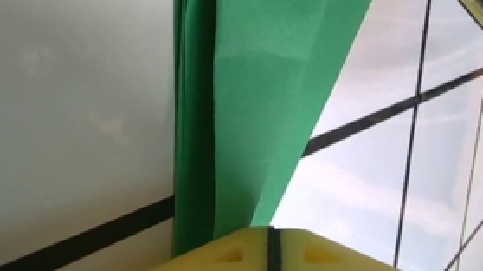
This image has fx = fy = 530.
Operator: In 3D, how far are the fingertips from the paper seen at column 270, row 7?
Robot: The distance separating the paper seen at column 270, row 7 from the fingertips is 4.4 centimetres.
